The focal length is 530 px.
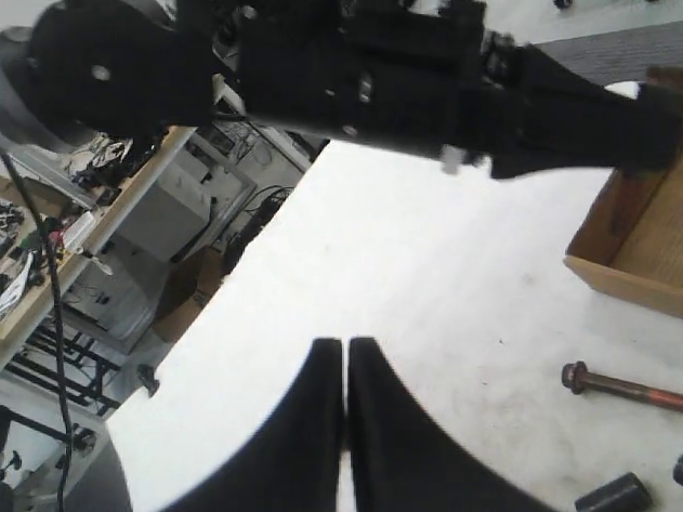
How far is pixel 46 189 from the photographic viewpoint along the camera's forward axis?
6.666 feet

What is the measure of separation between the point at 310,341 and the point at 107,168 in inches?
62.91

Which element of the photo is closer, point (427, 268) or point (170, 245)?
point (427, 268)

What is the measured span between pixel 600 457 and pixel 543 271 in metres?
0.140

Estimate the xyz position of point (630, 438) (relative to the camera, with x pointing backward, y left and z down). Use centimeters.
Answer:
(-30.0, -15.9, 10.1)

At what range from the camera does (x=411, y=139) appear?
0.229 m

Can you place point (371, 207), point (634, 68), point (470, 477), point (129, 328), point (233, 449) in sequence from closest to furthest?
1. point (470, 477)
2. point (634, 68)
3. point (233, 449)
4. point (371, 207)
5. point (129, 328)

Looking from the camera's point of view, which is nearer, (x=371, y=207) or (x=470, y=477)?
(x=470, y=477)

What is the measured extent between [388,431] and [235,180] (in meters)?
3.340

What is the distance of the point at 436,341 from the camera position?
17.15 inches

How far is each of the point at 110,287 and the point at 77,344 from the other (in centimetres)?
61.5

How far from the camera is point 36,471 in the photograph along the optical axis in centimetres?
273.8

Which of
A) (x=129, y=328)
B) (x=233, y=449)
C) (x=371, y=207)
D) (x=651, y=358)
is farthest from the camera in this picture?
(x=129, y=328)

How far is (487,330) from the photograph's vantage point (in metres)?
0.407

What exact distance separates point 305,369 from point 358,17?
0.157m

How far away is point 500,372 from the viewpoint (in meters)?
0.378

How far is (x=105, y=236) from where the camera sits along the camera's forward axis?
1.714 metres

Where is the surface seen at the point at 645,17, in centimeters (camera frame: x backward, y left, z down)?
(-156.9, -91.1, -71.3)

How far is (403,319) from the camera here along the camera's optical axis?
0.476 metres

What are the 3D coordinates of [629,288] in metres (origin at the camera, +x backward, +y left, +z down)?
(-0.320, -0.172, 0.019)

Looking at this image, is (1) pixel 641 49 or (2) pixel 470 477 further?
(1) pixel 641 49

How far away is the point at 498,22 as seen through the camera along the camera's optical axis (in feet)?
7.123

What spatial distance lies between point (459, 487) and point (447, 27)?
189mm
